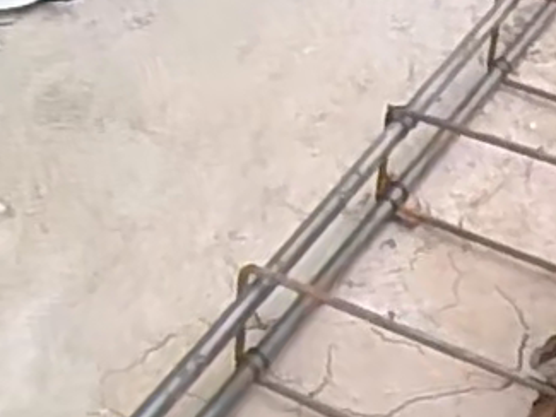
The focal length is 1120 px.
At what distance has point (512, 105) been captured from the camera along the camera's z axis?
666 mm

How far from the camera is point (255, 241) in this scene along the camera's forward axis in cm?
56.8

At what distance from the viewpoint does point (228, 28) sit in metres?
0.723

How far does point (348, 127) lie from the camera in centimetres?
64.3

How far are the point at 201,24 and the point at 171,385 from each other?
1.152ft

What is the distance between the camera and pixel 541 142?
648 millimetres

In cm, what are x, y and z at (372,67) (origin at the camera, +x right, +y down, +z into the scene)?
(5.9, -8.8, 69.5)

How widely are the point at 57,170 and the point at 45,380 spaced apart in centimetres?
14.7

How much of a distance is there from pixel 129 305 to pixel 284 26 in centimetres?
26.2

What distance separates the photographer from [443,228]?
1.903ft

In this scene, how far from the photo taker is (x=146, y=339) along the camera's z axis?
1.714 feet

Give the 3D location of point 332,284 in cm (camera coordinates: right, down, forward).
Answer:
(2.7, 3.8, 54.9)

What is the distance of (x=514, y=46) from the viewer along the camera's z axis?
720 mm

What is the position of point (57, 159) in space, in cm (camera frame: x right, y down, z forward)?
(-11.9, -2.6, 61.7)

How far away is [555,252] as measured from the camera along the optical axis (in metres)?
0.568

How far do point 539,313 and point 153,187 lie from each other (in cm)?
21.4
